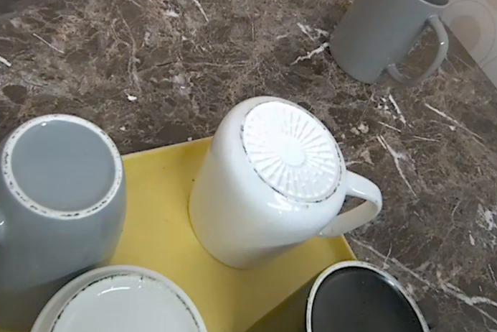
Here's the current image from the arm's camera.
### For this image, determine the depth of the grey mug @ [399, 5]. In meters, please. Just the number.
0.476

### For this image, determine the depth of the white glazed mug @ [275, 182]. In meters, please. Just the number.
0.286

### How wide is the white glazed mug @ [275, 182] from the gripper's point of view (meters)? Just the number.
0.112

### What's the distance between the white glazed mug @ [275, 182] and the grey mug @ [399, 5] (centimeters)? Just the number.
27.3

